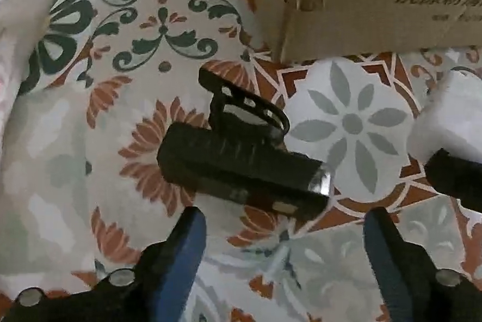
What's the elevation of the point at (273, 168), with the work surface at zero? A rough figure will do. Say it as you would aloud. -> One inch
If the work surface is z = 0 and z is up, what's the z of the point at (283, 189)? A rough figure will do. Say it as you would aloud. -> One inch
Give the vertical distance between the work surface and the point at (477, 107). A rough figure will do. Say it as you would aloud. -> Two inches
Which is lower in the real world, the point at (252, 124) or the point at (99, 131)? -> The point at (99, 131)
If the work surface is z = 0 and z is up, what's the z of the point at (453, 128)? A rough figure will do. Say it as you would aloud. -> Two inches
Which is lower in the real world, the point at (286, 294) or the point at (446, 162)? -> The point at (286, 294)
